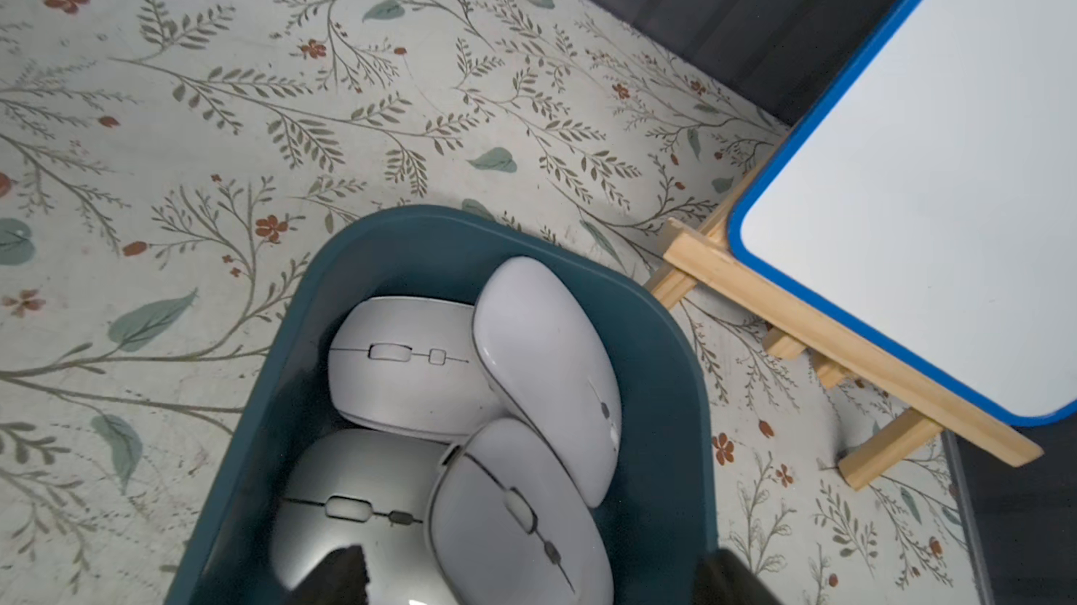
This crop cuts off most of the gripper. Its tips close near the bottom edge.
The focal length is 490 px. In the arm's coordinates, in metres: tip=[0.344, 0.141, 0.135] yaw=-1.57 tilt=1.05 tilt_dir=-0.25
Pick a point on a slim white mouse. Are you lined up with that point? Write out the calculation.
Slim white mouse: at (511, 529)
Going straight down, the gripper lands at: (448, 585)
Offset right in the picture ≈ 0.021 m
Offset up in the picture ≈ 0.016 m
Picture right, in the arm's axes = (cos(yaw), sin(yaw)) = (cos(-1.57), sin(-1.57)) = (0.001, -1.000)
Picture up, in the arm's axes = (-sin(yaw), cos(yaw)) = (1.000, 0.001)
Move = offset right · picture right + offset up · picture up = 0.021 · (0.001, -1.000) + 0.016 · (1.000, 0.001) = (0.016, -0.021) m
New position = tip + move = (0.344, 0.141) + (0.016, -0.021) = (0.360, 0.120) m
Distance to move = √(0.016² + (-0.021)²) = 0.026 m
Lined up (within 0.02 m)? 0.026 ≥ 0.02, so no
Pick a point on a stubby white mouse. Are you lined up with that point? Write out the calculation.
Stubby white mouse: at (541, 347)
Going straight down, the gripper lands at: (448, 585)
Offset right in the picture ≈ 0.026 m
Offset up in the picture ≈ 0.075 m
Picture right, in the arm's axes = (cos(yaw), sin(yaw)) = (cos(-1.57), sin(-1.57)) = (0.001, -1.000)
Picture up, in the arm's axes = (-sin(yaw), cos(yaw)) = (1.000, 0.001)
Move = offset right · picture right + offset up · picture up = 0.026 · (0.001, -1.000) + 0.075 · (1.000, 0.001) = (0.075, -0.026) m
New position = tip + move = (0.344, 0.141) + (0.075, -0.026) = (0.419, 0.115) m
Distance to move = √(0.075² + (-0.026)²) = 0.079 m
Lined up (within 0.02 m)? 0.079 ≥ 0.02, so no
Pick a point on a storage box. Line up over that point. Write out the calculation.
Storage box: at (415, 251)
Going straight down, the gripper lands at: (448, 585)
Offset right in the picture ≈ -0.025 m
Offset up in the picture ≈ 0.112 m
Picture right, in the arm's axes = (cos(yaw), sin(yaw)) = (cos(-1.57), sin(-1.57)) = (0.001, -1.000)
Picture up, in the arm's axes = (-sin(yaw), cos(yaw)) = (1.000, 0.001)
Move = offset right · picture right + offset up · picture up = -0.025 · (0.001, -1.000) + 0.112 · (1.000, 0.001) = (0.112, 0.025) m
New position = tip + move = (0.344, 0.141) + (0.112, 0.025) = (0.456, 0.166) m
Distance to move = √(0.112² + 0.025²) = 0.115 m
Lined up to begin with (within 0.02 m)? 0.115 ≥ 0.02, so no
